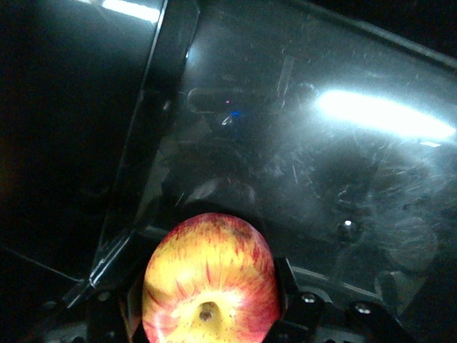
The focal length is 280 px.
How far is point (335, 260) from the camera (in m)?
0.18
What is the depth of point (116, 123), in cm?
16.7
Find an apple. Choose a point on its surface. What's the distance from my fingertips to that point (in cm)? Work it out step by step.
Where the fingertips would meet: pixel (213, 279), depth: about 16.4 cm
Apple: pixel (210, 287), depth: about 12.0 cm
Forward = object depth - fingertip depth = 12.0 - 16.4 = -4.4 cm
Right of the fingertips: about 0.1 cm
Down from the fingertips: about -1.3 cm
Distance = sqrt(forward^2 + right^2 + down^2) = sqrt((-4.4)^2 + 0.1^2 + (-1.3)^2) = 4.6 cm
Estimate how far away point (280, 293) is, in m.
0.13
